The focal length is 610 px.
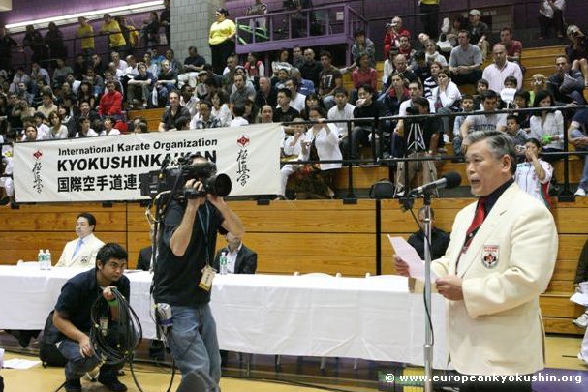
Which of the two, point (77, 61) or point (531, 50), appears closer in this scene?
point (531, 50)

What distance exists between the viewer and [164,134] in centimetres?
753

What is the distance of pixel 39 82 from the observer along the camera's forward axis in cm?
1564

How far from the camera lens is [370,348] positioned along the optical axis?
4.48 m

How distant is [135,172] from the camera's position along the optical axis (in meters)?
7.66

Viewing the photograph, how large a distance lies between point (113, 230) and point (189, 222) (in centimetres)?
557

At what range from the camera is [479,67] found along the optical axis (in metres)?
9.80

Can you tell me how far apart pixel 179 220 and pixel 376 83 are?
8073 millimetres

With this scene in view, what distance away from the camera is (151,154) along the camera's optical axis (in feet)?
24.8

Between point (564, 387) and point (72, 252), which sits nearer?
point (564, 387)

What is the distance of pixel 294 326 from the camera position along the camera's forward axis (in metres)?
4.74

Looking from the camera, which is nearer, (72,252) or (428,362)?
(428,362)

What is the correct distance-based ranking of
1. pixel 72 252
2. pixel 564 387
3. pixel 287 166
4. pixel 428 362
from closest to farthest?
pixel 428 362
pixel 564 387
pixel 72 252
pixel 287 166

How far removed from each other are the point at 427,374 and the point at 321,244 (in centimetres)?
430

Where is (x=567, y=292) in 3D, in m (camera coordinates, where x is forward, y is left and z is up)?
(5.89, -2.64, -0.94)

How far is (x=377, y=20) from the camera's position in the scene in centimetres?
1567

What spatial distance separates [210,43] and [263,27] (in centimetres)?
141

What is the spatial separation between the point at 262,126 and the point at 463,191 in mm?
2493

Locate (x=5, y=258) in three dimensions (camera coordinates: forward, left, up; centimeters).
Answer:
(889, 418, -91)

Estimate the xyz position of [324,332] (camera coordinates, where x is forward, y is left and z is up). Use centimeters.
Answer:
(463, -23, -103)

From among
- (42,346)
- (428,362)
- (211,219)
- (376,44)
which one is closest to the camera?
(428,362)

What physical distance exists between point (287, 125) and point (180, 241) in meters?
4.18

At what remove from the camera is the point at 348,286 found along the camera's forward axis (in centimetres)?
465
